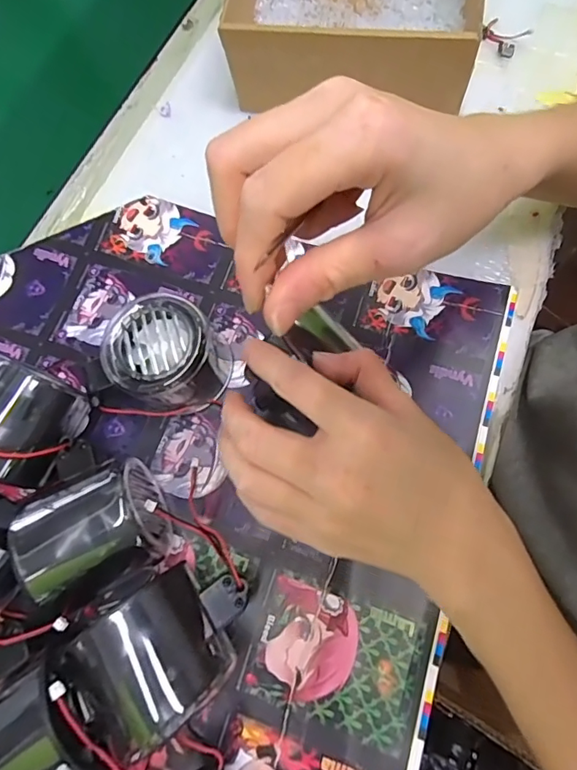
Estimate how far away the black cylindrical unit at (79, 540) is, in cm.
24.0
